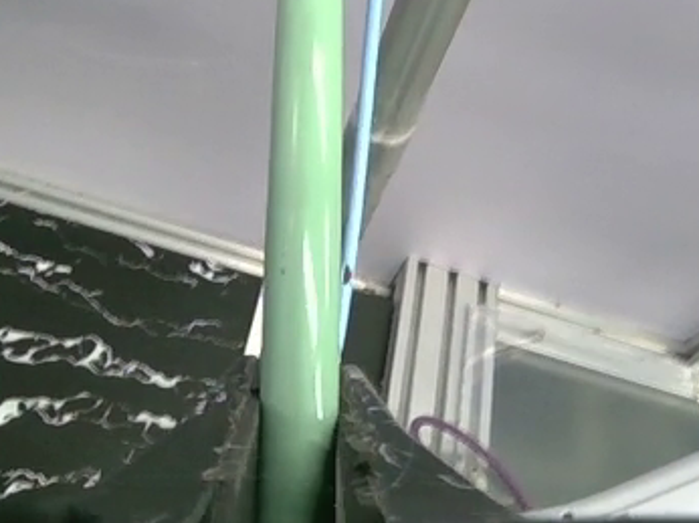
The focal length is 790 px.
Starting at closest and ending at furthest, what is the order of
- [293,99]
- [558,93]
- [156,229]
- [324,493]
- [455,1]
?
[324,493] < [293,99] < [455,1] < [558,93] < [156,229]

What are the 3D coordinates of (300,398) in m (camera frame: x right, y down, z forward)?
(-0.007, 0.020, 0.114)

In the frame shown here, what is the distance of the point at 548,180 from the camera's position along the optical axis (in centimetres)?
62.8

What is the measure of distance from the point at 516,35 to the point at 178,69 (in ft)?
0.802

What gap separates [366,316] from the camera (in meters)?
0.696

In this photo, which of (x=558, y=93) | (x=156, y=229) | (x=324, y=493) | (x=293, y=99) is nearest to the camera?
(x=324, y=493)

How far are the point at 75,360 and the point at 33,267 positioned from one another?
9.1 cm

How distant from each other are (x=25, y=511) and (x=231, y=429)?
6.9 cm

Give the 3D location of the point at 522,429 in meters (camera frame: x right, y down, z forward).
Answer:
(0.144, 0.141, 0.664)

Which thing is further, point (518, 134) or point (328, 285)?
point (518, 134)

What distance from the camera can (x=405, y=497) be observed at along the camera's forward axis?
0.275 ft

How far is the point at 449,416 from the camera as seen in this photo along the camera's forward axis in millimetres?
646

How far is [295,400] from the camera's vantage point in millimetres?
114

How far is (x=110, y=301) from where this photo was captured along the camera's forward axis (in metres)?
0.621

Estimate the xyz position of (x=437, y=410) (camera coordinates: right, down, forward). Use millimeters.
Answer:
(72, 123, 648)

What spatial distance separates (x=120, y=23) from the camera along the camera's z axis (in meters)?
0.558

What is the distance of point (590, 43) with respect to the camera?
0.522 meters

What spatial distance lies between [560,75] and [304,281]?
1.543 feet

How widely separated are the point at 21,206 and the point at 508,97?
15.83 inches

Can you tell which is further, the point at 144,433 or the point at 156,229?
the point at 156,229

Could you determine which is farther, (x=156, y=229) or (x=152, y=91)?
(x=156, y=229)

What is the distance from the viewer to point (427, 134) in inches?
23.91

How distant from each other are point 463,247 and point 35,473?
0.400m
